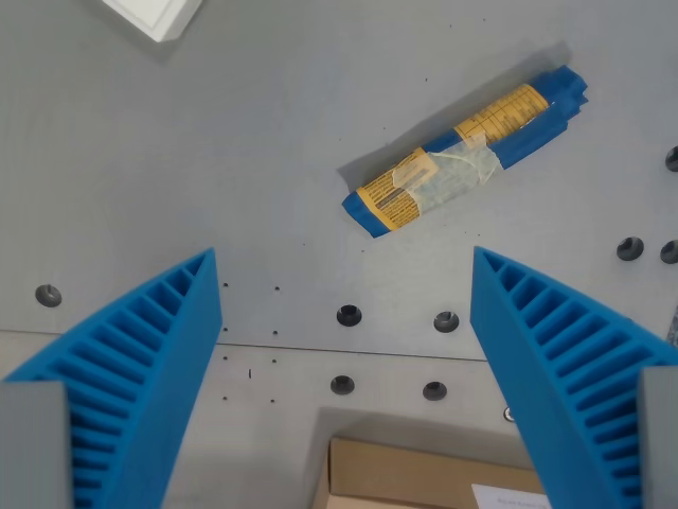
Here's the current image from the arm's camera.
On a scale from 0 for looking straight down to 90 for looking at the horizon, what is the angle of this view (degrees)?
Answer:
About 25 deg
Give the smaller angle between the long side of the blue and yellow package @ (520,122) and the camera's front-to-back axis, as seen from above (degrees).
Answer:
About 58 deg
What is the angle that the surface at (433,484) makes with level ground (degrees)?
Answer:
About 90 deg
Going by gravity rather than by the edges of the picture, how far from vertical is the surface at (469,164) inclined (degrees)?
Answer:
About 82 deg
